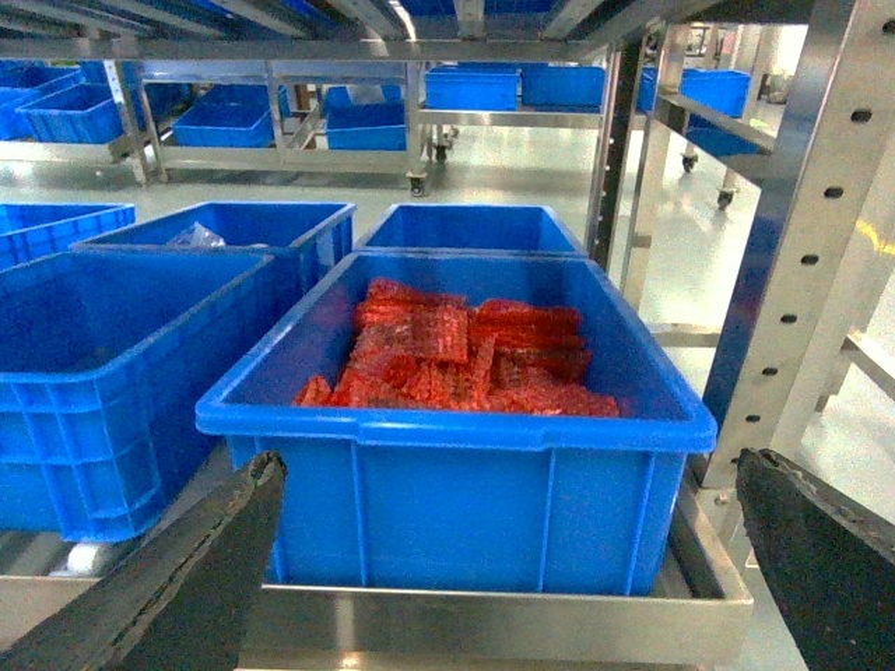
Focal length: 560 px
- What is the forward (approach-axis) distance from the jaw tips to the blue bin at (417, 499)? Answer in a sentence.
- Along the tool axis, the blue bin at (417, 499) sits beyond the tool tip by 20.6 cm.
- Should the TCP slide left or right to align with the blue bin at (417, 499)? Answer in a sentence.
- The blue bin at (417, 499) is positioned to the gripper's left.
